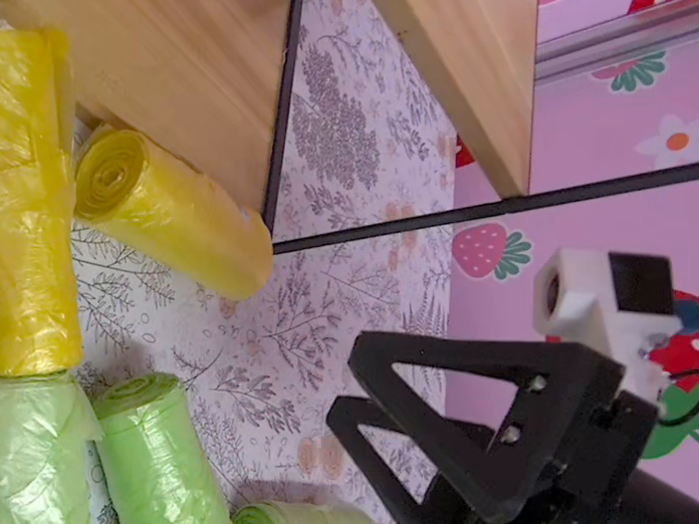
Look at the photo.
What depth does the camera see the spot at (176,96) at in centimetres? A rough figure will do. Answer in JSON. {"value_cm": 41}
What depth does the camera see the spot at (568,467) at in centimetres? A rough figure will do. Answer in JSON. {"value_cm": 25}
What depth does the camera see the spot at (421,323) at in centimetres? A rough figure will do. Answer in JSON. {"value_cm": 73}
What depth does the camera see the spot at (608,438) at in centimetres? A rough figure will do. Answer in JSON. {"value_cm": 26}
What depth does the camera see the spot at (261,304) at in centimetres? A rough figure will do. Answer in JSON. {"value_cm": 48}
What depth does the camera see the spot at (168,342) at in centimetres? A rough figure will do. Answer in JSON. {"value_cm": 39}
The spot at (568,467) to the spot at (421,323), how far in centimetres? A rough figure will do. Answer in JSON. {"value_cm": 47}
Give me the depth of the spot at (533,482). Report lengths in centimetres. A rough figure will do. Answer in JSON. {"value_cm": 25}
